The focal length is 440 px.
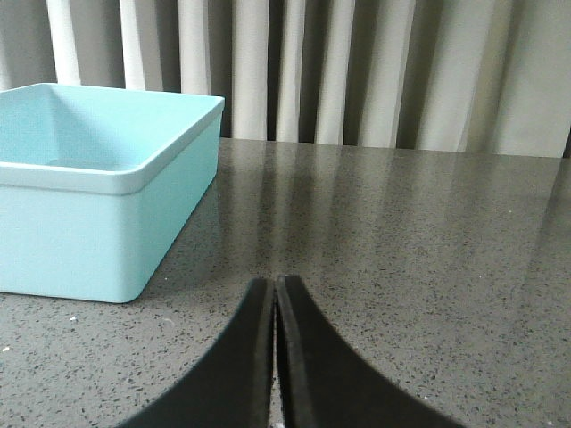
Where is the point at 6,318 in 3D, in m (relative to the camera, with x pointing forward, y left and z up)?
(0.299, 0.189, -0.084)

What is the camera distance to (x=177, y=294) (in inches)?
13.23

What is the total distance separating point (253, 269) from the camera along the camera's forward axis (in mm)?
376

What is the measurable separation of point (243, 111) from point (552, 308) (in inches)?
22.18

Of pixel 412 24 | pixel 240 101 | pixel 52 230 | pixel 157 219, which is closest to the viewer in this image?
pixel 52 230

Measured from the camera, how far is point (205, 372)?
0.071m

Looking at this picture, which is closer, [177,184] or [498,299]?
[498,299]

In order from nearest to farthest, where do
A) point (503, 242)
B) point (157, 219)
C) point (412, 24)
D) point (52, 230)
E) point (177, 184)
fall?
point (52, 230) < point (157, 219) < point (177, 184) < point (503, 242) < point (412, 24)

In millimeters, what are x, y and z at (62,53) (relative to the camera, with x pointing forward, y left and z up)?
(731, 371, 234)

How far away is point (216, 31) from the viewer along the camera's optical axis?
0.732m

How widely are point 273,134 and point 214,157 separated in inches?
9.96

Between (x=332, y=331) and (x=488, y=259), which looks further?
(x=488, y=259)

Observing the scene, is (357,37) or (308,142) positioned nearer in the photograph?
(357,37)

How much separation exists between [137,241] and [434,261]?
0.261 metres

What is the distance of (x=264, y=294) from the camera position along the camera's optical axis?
0.329 ft

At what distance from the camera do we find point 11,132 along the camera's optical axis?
505mm

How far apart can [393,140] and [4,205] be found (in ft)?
2.058

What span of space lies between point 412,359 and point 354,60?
56.4 cm

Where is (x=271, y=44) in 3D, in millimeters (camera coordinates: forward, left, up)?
(737, 24, 252)

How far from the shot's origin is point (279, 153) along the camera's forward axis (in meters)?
0.703

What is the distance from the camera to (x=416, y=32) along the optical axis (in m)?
0.717

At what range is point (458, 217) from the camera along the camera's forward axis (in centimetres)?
50.1

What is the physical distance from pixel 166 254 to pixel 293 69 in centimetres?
44.8
